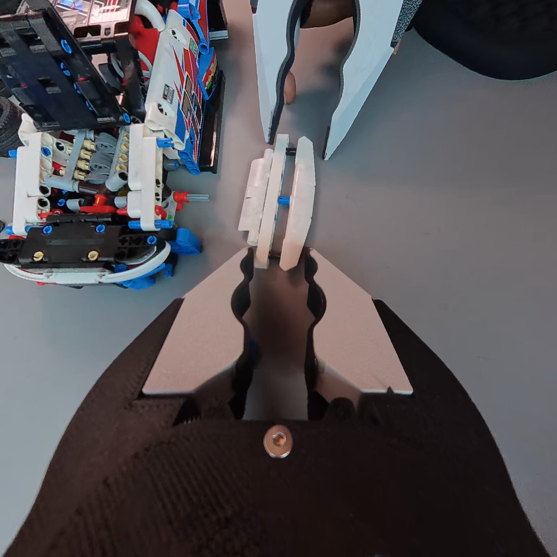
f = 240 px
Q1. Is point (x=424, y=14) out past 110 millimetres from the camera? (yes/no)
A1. Yes.

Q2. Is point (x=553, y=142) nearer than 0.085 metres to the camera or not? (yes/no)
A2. No.

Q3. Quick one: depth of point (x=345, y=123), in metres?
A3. 0.154 metres.

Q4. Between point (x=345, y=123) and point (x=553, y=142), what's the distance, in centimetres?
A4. 13.8 centimetres.

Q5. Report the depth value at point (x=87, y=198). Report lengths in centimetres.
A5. 15.4 centimetres.

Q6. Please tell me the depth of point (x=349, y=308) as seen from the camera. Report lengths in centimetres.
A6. 9.0 centimetres.

